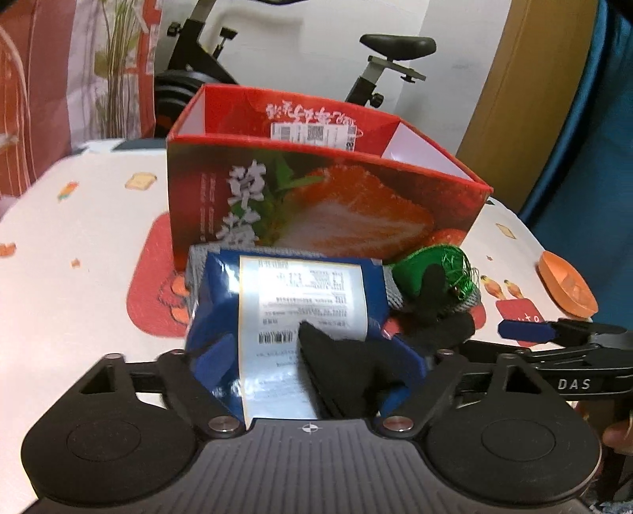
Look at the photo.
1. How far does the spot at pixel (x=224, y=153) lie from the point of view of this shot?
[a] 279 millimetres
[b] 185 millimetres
b
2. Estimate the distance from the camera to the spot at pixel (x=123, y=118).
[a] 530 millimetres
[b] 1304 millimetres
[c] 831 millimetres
a
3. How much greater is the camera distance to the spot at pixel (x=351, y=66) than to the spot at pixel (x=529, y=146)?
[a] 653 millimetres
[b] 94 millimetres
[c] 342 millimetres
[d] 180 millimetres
c
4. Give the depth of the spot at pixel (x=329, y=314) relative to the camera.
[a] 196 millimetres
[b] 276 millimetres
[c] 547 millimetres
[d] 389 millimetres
a
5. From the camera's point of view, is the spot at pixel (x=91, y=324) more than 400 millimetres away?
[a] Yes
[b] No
b
